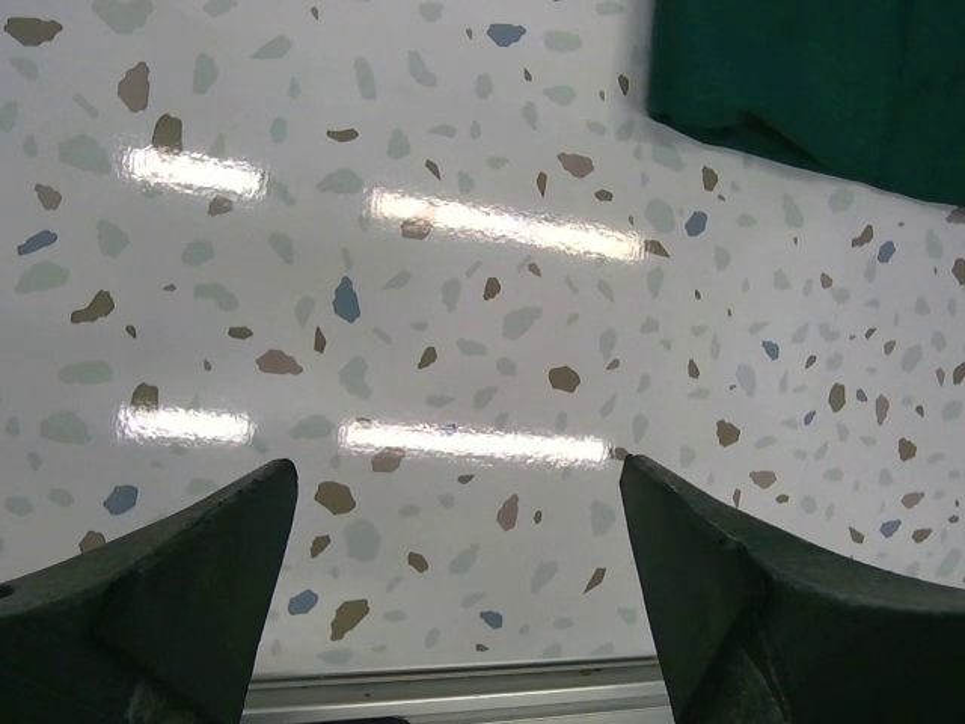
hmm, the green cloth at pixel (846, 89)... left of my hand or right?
Right
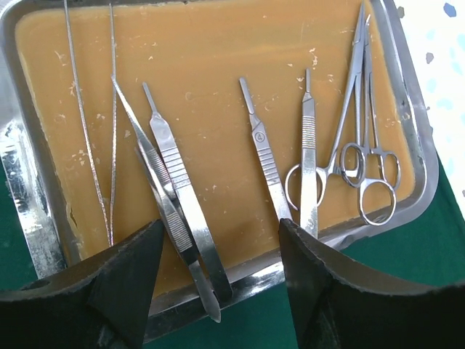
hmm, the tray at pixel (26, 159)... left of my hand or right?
Left
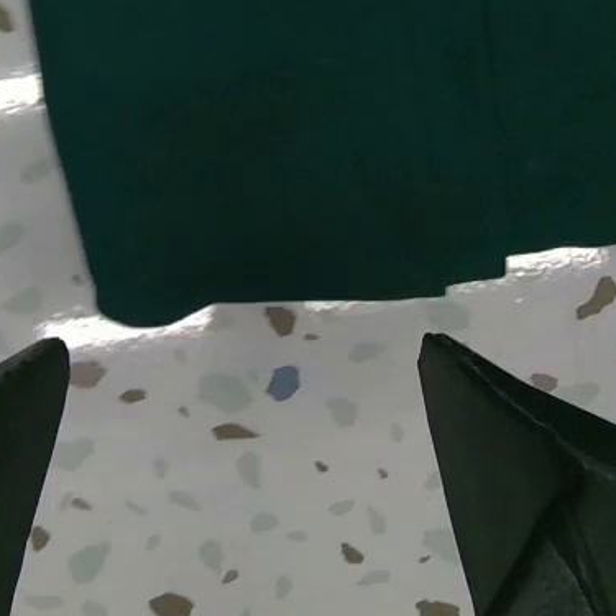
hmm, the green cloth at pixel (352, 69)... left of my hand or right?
Right
